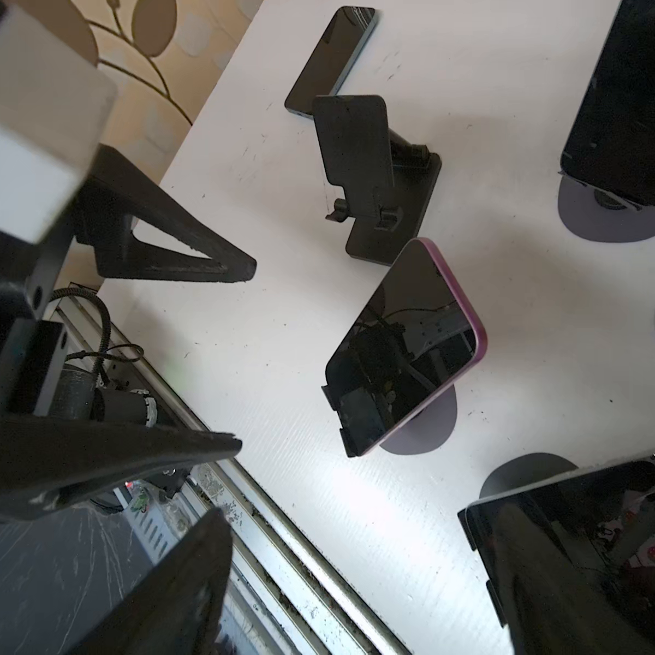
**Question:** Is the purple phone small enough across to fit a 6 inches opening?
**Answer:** yep

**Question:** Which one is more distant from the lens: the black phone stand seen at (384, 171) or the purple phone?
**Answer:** I'd go with the black phone stand.

